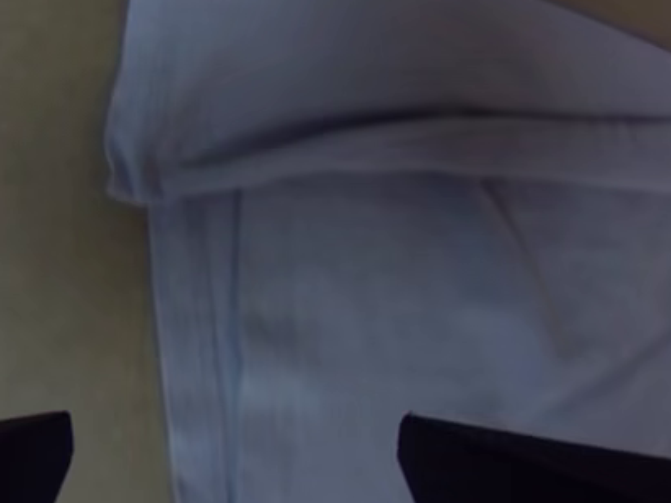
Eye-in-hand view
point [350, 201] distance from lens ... 21.0cm
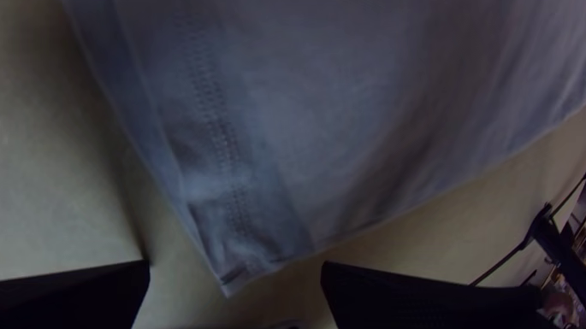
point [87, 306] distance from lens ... 5.3cm
